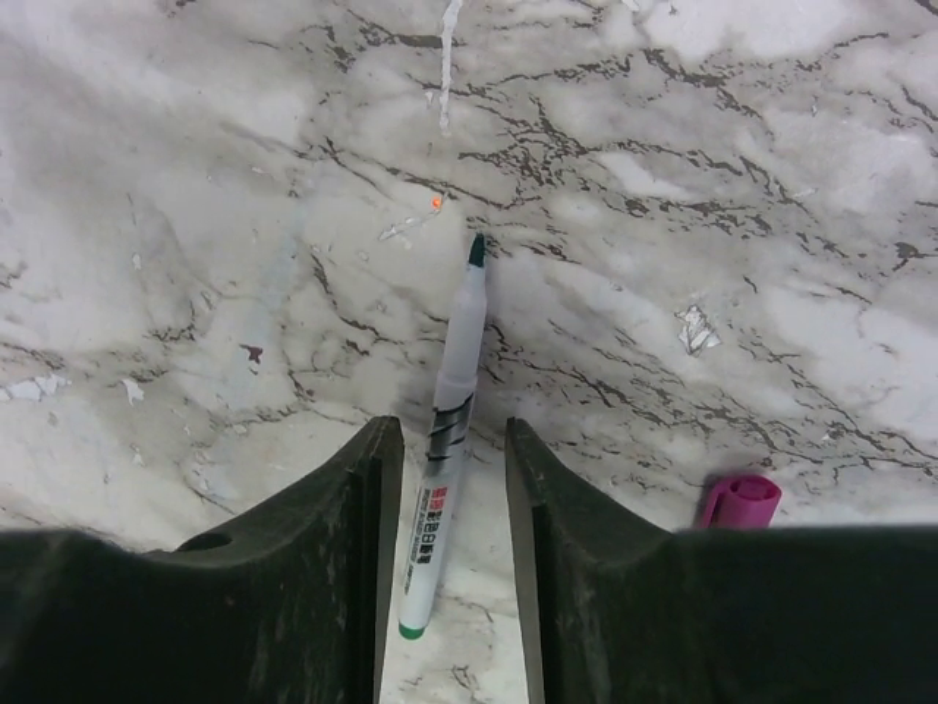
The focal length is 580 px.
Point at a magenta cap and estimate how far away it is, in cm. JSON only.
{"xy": [740, 502], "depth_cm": 14.0}
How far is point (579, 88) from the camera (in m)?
0.113
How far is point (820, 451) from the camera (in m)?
0.139
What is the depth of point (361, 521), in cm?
10.8
